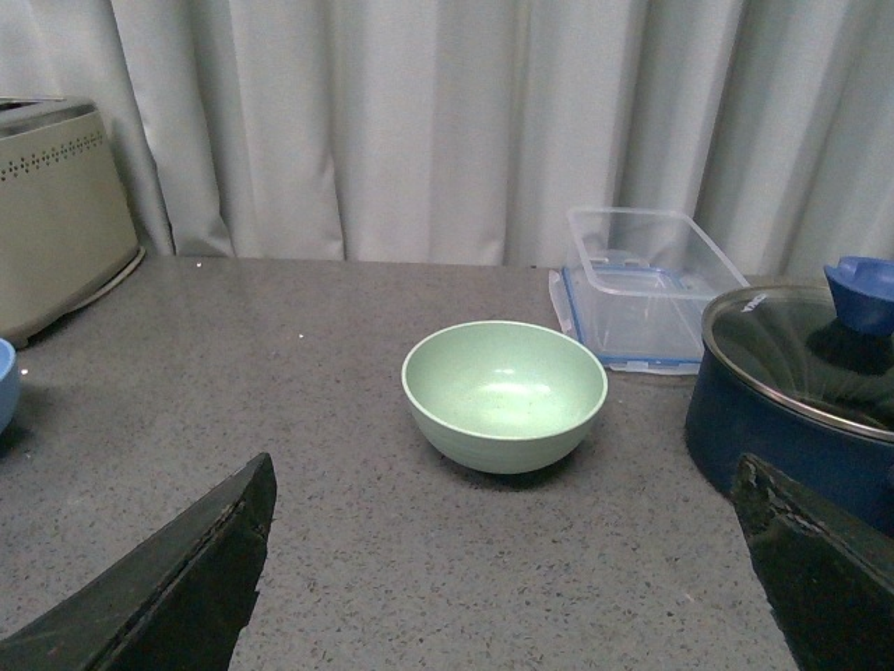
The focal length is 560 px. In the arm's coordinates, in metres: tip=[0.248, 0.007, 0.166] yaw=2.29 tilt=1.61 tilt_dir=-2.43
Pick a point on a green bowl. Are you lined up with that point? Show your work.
Green bowl: pixel (503, 396)
Where the gripper would land, going straight down: below the picture
Gap right in the picture ≈ 0.031 m
Gap up in the picture ≈ 0.278 m
Picture right, in the arm's axes = (cos(yaw), sin(yaw)) = (cos(2.29), sin(2.29)) = (-0.659, 0.752)
Picture up, in the arm's axes = (-sin(yaw), cos(yaw)) = (-0.752, -0.659)
Move = gap right × picture right + gap up × picture up = 0.031 × (-0.659, 0.752) + 0.278 × (-0.752, -0.659) = (-0.229, -0.160) m
New position = tip + move = (0.248, 0.007) + (-0.229, -0.160) = (0.019, -0.153) m
Length of the move = √((-0.229)² + (-0.160)²) = 0.279 m
Lined up (within 0.02 m)? 0.279 ≥ 0.02, so no
